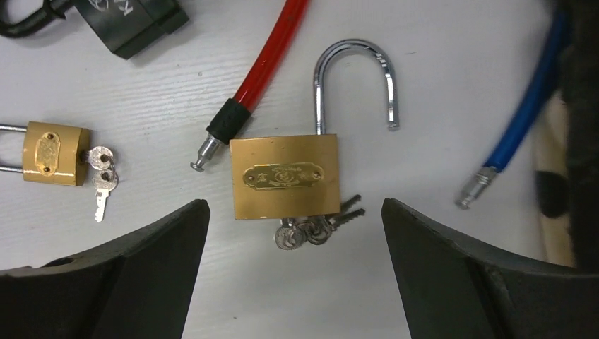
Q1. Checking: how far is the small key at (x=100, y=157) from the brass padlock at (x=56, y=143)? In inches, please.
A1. about 0.9 in

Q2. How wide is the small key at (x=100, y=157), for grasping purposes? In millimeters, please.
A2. about 16 mm

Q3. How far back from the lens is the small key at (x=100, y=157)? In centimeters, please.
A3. about 19.0 cm

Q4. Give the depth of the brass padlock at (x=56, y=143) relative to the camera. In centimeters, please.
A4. about 18.2 cm

